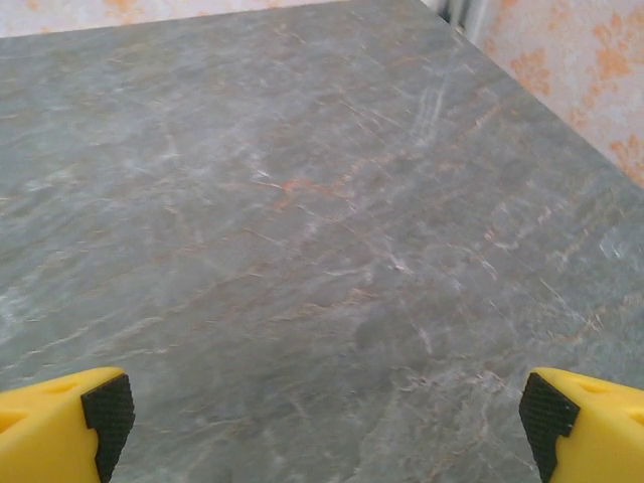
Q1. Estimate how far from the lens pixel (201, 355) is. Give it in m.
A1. About 0.169 metres from the camera.

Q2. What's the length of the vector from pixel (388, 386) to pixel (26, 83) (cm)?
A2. Best guess: 34.8 centimetres.

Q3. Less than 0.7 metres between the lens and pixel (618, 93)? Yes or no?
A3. Yes

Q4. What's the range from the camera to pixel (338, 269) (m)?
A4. Approximately 0.199 metres.

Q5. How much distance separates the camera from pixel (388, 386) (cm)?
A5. That's 16.3 centimetres.

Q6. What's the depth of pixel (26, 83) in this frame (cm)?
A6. It's about 30.4 centimetres away.

